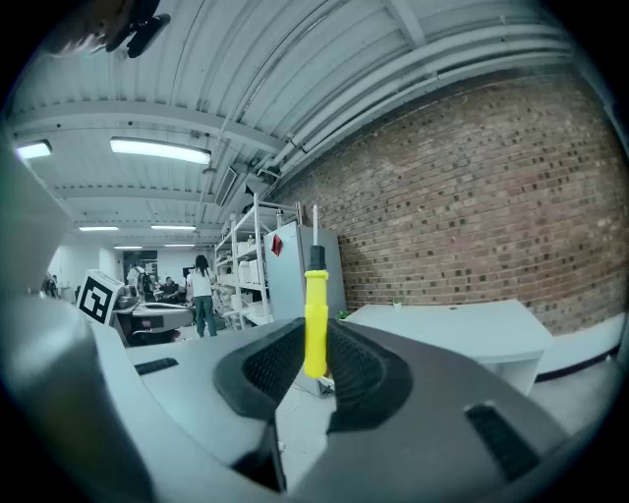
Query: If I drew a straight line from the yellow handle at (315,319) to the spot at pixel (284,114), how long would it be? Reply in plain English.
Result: About 2.078 m, straight-line.
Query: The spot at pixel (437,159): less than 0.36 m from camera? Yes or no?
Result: no
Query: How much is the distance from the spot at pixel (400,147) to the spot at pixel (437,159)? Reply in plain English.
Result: Estimated: 0.338 m.
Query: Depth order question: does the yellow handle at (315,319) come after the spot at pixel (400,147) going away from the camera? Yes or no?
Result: no
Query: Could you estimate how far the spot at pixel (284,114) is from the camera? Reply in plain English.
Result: Estimated at 1.353 m.
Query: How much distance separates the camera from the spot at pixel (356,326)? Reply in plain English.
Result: Roughly 0.097 m.
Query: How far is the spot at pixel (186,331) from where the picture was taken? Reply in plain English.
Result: Depth: 2.380 m.
